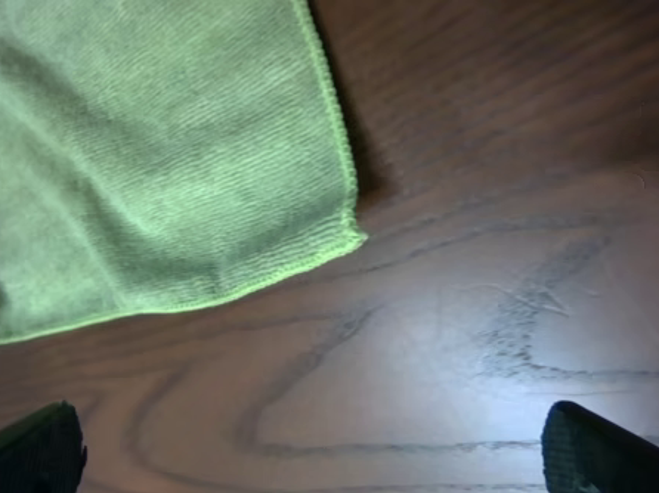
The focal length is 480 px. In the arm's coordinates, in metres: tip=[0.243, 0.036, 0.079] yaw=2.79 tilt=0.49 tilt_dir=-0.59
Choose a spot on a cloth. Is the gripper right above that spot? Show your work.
Cloth: at (117, 127)
Spot straight below the gripper: (423, 290)
Error right in the image: about -0.140 m
Error up in the image: about 0.053 m
Image right, in the arm's axes = (cos(yaw), sin(yaw)) = (cos(2.79), sin(2.79)) = (-0.939, 0.344)
Image up, in the arm's axes = (-sin(yaw), cos(yaw)) = (-0.344, -0.939)
Move = error right * image right + error up * image up = -0.140 * (-0.939, 0.344) + 0.053 * (-0.344, -0.939) = (0.113, -0.098) m
New position = tip + move = (0.243, 0.036) + (0.113, -0.098) = (0.356, -0.062) m
Distance to move = sqrt(0.113^2 + (-0.098)^2) = 0.150 m
Lined up (within 0.02 m)? 0.150 >= 0.02, so no
